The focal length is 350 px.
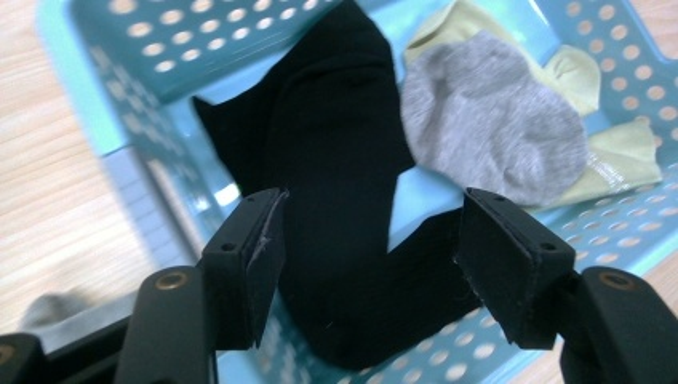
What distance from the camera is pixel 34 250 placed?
184mm

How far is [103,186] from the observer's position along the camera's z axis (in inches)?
7.59

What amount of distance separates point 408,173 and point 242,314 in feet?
0.54

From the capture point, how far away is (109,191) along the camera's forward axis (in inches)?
7.60

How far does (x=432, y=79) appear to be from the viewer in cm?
21.2

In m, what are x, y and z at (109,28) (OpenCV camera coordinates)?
(-0.097, -0.069, 0.145)

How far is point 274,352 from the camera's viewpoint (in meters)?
0.15

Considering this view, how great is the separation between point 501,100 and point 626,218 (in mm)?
92

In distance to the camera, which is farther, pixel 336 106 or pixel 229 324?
pixel 336 106

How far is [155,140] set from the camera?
15.3cm

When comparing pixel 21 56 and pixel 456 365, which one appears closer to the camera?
pixel 456 365

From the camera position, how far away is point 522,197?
0.21 metres

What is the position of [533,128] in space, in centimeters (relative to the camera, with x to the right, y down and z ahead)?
(11.9, -3.9, 21.1)

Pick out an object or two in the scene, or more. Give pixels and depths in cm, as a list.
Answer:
- black sock (336, 160): 20.2 cm
- yellow sock (632, 151): 22.0 cm
- grey sock (488, 127): 20.9 cm

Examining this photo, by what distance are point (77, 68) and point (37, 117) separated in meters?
0.10

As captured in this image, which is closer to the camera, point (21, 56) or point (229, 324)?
point (229, 324)

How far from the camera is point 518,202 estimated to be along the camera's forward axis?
0.21 m

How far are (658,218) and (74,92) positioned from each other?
259 millimetres
